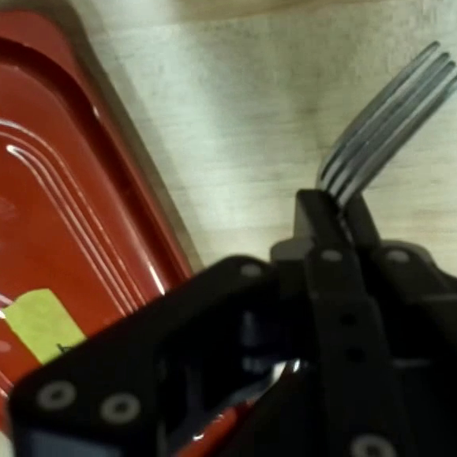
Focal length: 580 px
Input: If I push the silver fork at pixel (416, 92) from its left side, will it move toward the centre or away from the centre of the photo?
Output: away from the centre
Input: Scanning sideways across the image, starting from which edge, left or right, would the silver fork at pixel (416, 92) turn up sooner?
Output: right
